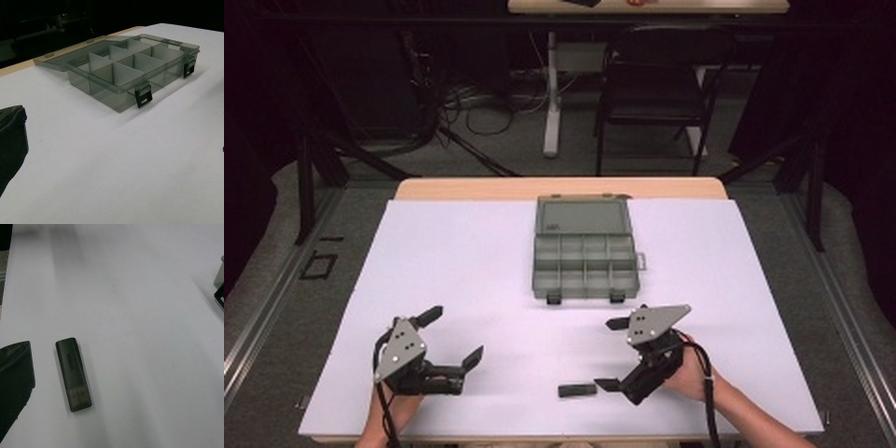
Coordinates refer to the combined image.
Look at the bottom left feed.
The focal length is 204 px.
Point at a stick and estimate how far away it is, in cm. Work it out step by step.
Position in the image: (73, 374)
Endpoints: (62, 376), (83, 372)
Size in the image = sqrt((83 - 62)**2 + (376 - 372)**2) = 21 px
Real size ~ 1.7 cm
Depth = focal length * real size / size in the image = 204 * 1.7 / 21 = 16.5 cm
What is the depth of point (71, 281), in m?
0.244
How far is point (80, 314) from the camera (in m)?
0.212
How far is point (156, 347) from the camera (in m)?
0.186
